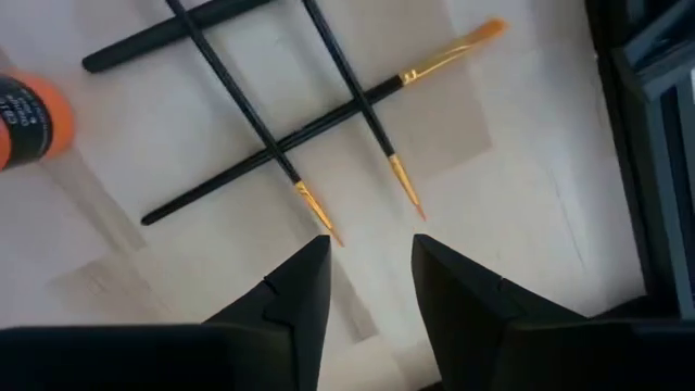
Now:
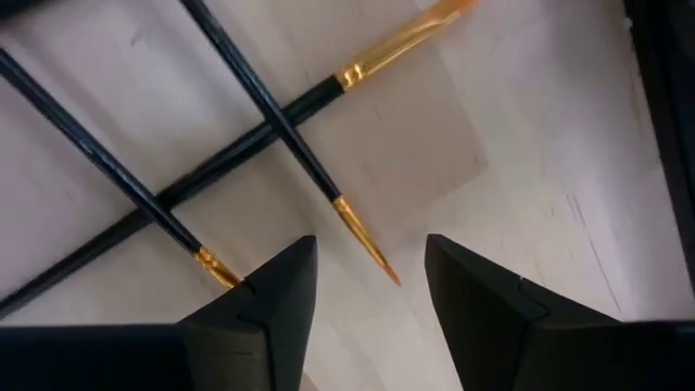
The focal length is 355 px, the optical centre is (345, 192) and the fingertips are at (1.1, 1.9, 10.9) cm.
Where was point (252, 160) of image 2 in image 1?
[340, 125]
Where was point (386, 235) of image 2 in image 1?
[420, 184]
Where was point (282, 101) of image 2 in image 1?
[364, 87]
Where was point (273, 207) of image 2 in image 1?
[349, 158]
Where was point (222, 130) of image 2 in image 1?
[320, 105]
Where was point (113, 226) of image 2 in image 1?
[247, 159]
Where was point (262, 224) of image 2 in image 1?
[340, 168]
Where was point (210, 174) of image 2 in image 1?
[312, 131]
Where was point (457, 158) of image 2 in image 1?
[472, 138]
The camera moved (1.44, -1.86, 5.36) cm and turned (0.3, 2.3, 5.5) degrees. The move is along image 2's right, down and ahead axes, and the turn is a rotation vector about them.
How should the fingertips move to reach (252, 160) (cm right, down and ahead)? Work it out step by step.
Same point in image 1: (340, 125)
Lens distortion: small
Without the rotation = (340, 125) rotated by (-0.3, -2.3, -5.5) degrees = (319, 128)
Parallax in x = 319 - 252 = 67 px
Pixels from centre = 319 - 345 = -26 px
Depth = (focal length · move right - pixels from centre · move ahead) / parallax = (355 · 1.44 - (-26) · 5.36) / 67 = (511.2 - (-139.36)) / 67 = 650.56 / 67 = 9.7 cm
Right of the camera = (x - centre x) · depth / focal length = (252 - 345) · 9.7 / 355 = -2.5 cm
Down from the camera = (y - centre y) · depth / focal length = (160 - 192) · 9.7 / 355 = -0.9 cm
From the fingertips = (right, down, depth) - fingertips = (-2.5, -0.9, 9.7) - (1.1, 1.9, 10.9) = (-3.6, -2.8, -1.2) cm
If I closed now, would that point be between the fingertips? no
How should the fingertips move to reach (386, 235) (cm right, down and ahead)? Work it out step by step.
Same point in image 1: (420, 184)
Lens distortion: small
Without the rotation = (420, 184) rotated by (-0.3, -2.3, -5.5) degrees = (404, 179)
Parallax in y = 179 - 235 = -56 px
Pixels from centre = 179 - 192 = -13 px
Depth = (focal length · move down - pixels from centre · move ahead) / parallax = (355 · (-1.86) - (-13) · 5.36) / (-56) = (-660.3 - (-69.68)) / (-56) = -590.62 / (-56) = 10.5 cm
Right of the camera = (x - centre x) · depth / focal length = (386 - 345) · 10.5 / 355 = 1.2 cm
Down from the camera = (y - centre y) · depth / focal length = (235 - 192) · 10.5 / 355 = 1.3 cm
From the fingertips = (right, down, depth) - fingertips = (1.2, 1.3, 10.5) - (1.1, 1.9, 10.9) = (0.1, -0.6, -0.4) cm
If I closed now, would that point be between the fingertips? yes
